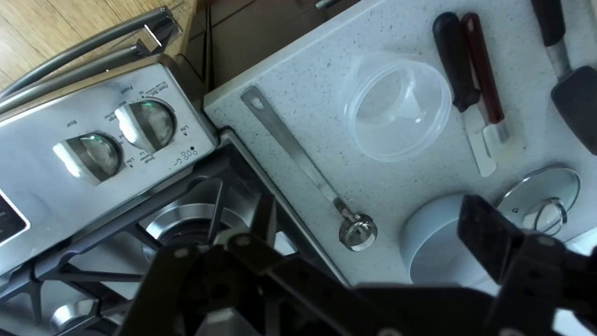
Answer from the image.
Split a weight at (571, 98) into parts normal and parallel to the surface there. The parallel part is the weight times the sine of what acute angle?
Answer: Around 36 deg
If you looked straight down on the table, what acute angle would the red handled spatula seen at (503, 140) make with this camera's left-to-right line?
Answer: Around 54 deg
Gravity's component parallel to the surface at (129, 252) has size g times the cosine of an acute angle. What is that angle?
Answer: Around 83 deg
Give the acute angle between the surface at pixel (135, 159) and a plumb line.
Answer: Around 70 deg
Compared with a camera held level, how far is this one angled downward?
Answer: Around 54 deg
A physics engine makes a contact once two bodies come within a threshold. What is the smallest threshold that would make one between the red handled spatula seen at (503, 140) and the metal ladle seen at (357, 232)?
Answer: Around 19.5 cm
